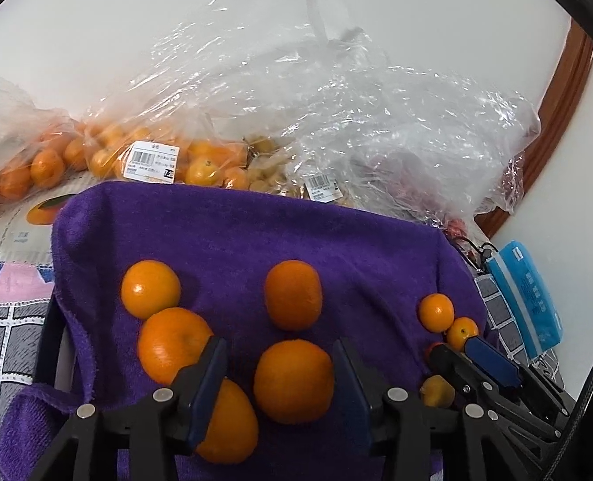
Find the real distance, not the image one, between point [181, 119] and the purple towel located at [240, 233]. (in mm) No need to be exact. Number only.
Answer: 125
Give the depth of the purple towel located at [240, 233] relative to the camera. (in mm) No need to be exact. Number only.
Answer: 201
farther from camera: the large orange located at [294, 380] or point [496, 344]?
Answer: point [496, 344]
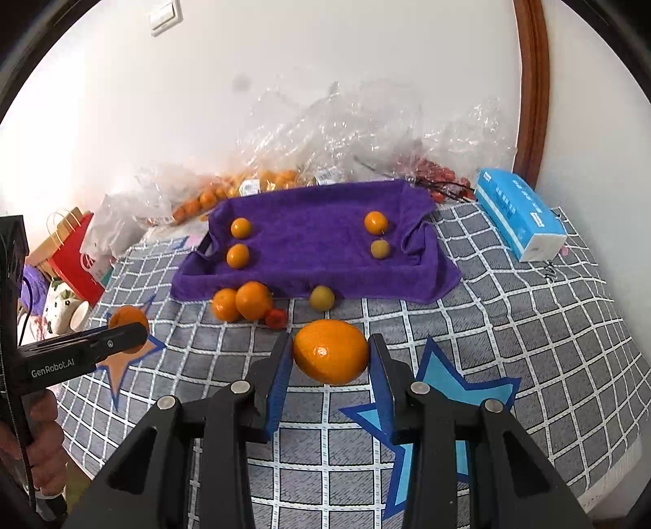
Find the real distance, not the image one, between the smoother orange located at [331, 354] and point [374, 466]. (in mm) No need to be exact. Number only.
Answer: 137
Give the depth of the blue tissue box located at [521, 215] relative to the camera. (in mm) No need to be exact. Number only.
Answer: 252
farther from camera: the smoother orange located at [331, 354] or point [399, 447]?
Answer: point [399, 447]
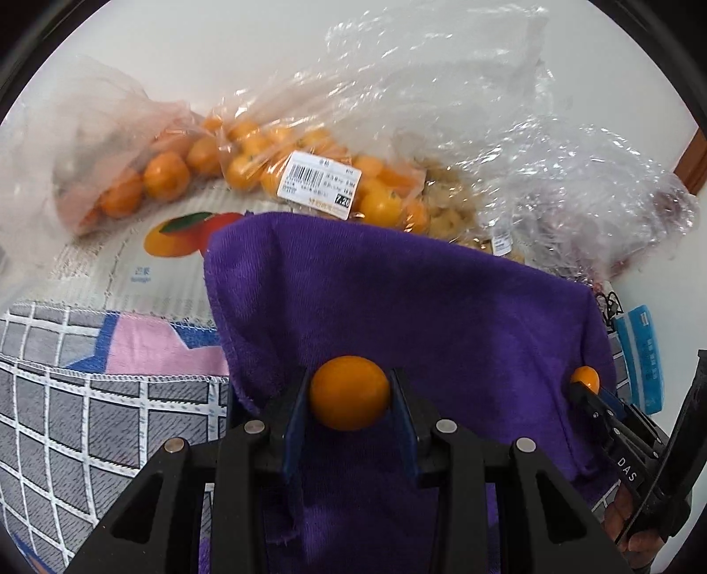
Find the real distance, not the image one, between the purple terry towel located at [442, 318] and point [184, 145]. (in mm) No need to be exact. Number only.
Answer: 239
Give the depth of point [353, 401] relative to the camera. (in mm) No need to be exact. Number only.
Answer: 101
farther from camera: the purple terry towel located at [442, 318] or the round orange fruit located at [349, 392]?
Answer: purple terry towel
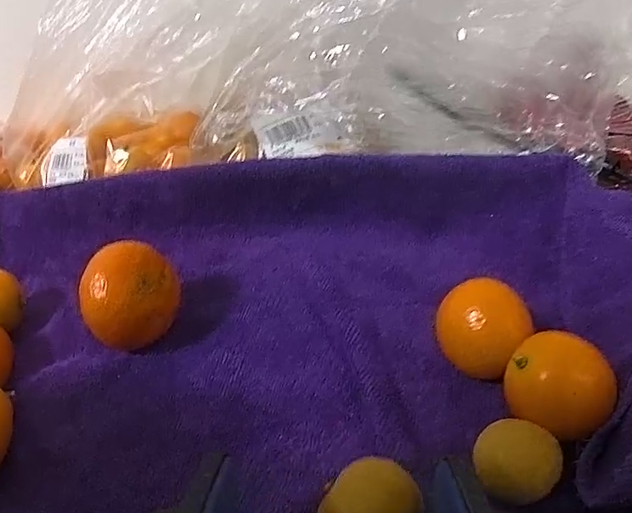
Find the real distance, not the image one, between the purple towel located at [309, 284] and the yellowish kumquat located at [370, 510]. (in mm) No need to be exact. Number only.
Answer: 114
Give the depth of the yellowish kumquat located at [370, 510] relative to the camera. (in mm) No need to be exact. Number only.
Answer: 114
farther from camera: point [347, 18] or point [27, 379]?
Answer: point [347, 18]
